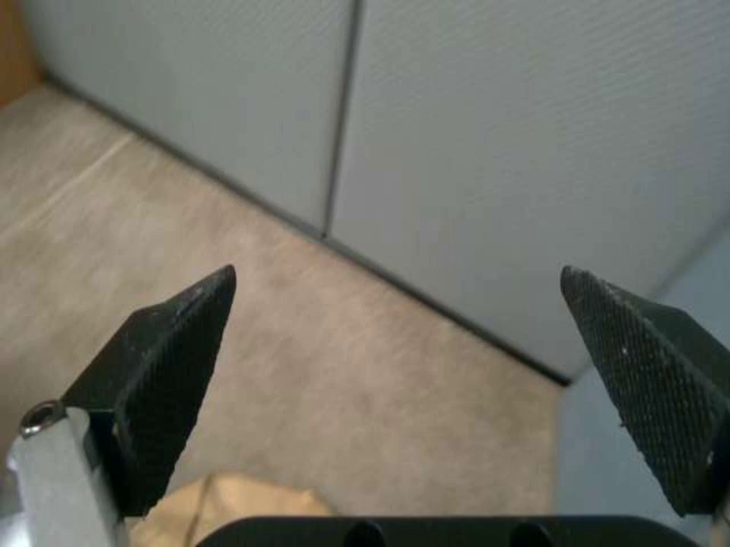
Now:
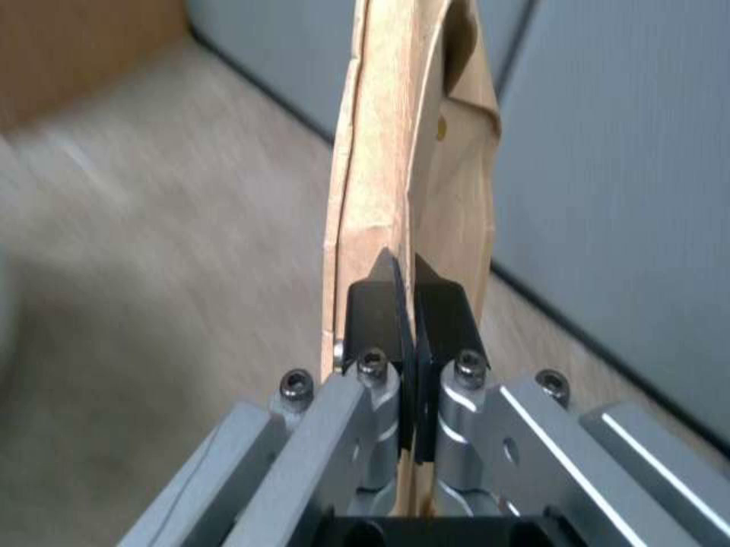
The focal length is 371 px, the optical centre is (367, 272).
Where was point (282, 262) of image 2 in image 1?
[159, 298]
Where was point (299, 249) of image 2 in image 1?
[177, 282]
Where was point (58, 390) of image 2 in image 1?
out of view
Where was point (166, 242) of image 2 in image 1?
[24, 298]
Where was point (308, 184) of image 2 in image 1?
[187, 218]
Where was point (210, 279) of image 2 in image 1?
[78, 328]
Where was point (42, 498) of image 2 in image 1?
out of view
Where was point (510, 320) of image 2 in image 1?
[387, 314]
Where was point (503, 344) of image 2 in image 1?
[381, 336]
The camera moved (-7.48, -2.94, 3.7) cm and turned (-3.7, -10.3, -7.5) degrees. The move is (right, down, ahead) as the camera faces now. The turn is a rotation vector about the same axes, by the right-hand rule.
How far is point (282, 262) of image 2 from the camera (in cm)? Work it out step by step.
Match in image 1: (159, 298)
Lens distortion: small
Without the rotation = (159, 298) rotated by (3.7, 10.3, 7.5) degrees = (239, 252)
Parallax in x = 239 - 282 = -43 px
Pixels from centre = 239 - 367 = -128 px
Depth = (focal length * move right - pixels from centre * move ahead) / parallax = (371 * (-7.48) - (-128) * 3.7) / (-43) = (-2775.08 - (-473.6)) / (-43) = -2301.48 / (-43) = 53.5 cm
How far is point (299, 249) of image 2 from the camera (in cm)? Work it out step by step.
Match in image 1: (177, 282)
Lens distortion: small
Without the rotation = (177, 282) rotated by (3.7, 10.3, 7.5) degrees = (256, 239)
Parallax in x = 256 - 299 = -43 px
Pixels from centre = 256 - 367 = -111 px
Depth = (focal length * move right - pixels from centre * move ahead) / parallax = (371 * (-7.48) - (-111) * 3.7) / (-43) = (-2775.08 - (-410.7)) / (-43) = -2364.38 / (-43) = 55.0 cm
